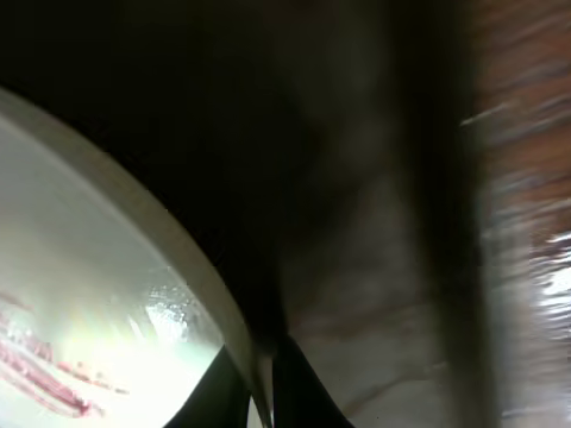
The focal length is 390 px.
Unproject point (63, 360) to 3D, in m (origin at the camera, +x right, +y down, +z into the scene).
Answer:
(-0.066, 0.044, 0.110)

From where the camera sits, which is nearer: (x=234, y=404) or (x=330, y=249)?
(x=234, y=404)

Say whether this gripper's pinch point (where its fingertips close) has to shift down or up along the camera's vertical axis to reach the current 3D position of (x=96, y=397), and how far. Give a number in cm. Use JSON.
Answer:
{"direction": "down", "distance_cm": 2.2}

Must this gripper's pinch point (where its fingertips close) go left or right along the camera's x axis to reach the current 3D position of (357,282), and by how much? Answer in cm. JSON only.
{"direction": "right", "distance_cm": 2.3}

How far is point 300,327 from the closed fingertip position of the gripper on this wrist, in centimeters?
1.3

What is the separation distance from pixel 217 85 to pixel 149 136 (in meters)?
0.020

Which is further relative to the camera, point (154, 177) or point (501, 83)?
point (154, 177)

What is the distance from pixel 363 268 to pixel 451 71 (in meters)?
0.043

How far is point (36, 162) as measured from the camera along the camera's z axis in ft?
0.282

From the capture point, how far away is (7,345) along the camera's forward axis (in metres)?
0.113

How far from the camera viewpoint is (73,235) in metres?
0.092

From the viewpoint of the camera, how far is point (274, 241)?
0.088 meters

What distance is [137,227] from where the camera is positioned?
0.088 meters

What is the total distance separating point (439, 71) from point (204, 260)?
64mm

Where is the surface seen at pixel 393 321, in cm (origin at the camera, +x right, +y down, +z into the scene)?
(2.5, 2.5, 9.2)

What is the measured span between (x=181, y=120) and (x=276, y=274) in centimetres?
4.1

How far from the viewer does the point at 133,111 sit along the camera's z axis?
0.080 metres

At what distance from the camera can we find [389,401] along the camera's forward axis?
0.343ft

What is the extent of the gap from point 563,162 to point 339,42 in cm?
4.4

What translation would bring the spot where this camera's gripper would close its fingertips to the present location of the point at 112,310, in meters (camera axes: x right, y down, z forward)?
(-0.039, -0.009, 0.004)

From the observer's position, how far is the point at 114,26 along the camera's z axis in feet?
0.238

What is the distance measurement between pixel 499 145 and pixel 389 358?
5.7 cm

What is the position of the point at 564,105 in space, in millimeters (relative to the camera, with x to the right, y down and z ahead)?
(46, -18, 66)

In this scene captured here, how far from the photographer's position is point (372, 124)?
7.3 cm
